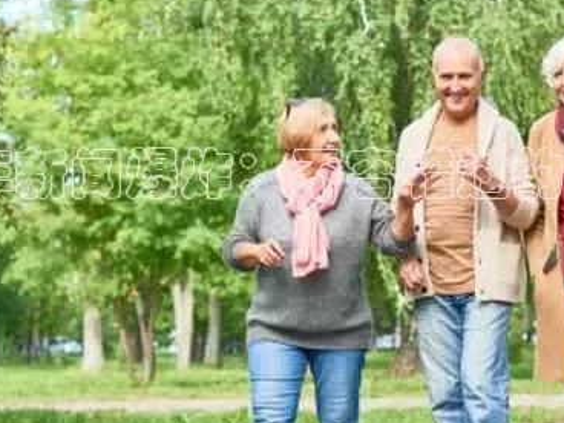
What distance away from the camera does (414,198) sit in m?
6.81

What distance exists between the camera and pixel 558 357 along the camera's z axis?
22.5 feet

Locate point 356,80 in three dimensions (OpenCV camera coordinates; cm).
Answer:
(100, -176, 2249)

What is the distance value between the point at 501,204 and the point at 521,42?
1520 centimetres

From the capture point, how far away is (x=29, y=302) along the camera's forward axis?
7849 cm

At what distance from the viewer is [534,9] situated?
72.1ft

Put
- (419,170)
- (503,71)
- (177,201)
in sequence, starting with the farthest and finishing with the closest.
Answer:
(177,201), (503,71), (419,170)

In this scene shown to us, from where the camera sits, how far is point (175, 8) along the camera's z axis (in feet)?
81.6

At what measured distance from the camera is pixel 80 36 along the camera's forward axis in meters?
28.2

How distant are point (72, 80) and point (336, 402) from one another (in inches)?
813

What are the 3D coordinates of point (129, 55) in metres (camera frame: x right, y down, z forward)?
(-2.48, -2.54, 27.43)

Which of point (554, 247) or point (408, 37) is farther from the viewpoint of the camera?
point (408, 37)

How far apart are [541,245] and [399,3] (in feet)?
50.5

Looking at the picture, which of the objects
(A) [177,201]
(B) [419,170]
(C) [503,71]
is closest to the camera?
(B) [419,170]

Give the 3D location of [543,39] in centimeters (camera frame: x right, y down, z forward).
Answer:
(345, -228, 2197)

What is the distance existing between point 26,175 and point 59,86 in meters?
1.59

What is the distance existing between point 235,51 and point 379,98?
2.51 meters

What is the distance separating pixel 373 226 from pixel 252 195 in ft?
1.83

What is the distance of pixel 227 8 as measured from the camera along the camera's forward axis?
23234 millimetres

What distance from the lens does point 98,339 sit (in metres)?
45.8

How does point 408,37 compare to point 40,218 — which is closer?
point 408,37

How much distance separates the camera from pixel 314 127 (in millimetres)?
7319

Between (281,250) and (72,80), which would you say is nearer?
(281,250)
